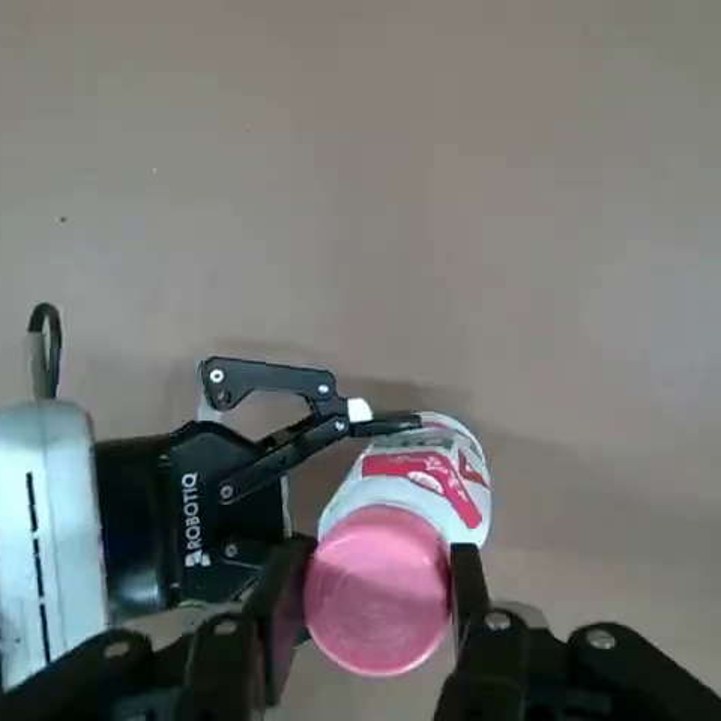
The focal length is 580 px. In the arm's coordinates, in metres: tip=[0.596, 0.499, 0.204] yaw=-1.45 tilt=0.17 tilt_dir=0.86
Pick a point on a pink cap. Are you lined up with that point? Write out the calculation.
Pink cap: at (376, 591)
Where the gripper would land: (380, 566)
Offset right in the picture ≈ 0.003 m
Offset up in the picture ≈ 0.001 m
Picture right, in the arm's axes = (cos(yaw), sin(yaw)) = (cos(-1.45), sin(-1.45)) = (0.121, -0.993)
Picture up, in the arm's axes = (-sin(yaw), cos(yaw)) = (0.993, 0.121)
Move = offset right × picture right + offset up × picture up = 0.003 × (0.121, -0.993) + 0.001 × (0.993, 0.121) = (0.001, -0.003) m
New position = tip + move = (0.596, 0.499) + (0.001, -0.003) = (0.597, 0.496) m
Length of the move = √(0.001² + (-0.003)²) = 0.003 m
Lined up (within 0.02 m)? 0.003 < 0.02, so yes
